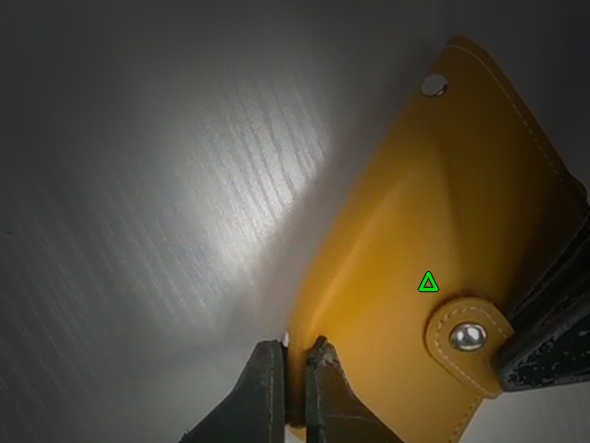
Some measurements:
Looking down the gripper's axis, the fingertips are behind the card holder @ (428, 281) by 0.022 meters.
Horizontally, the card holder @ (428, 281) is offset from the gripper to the right.
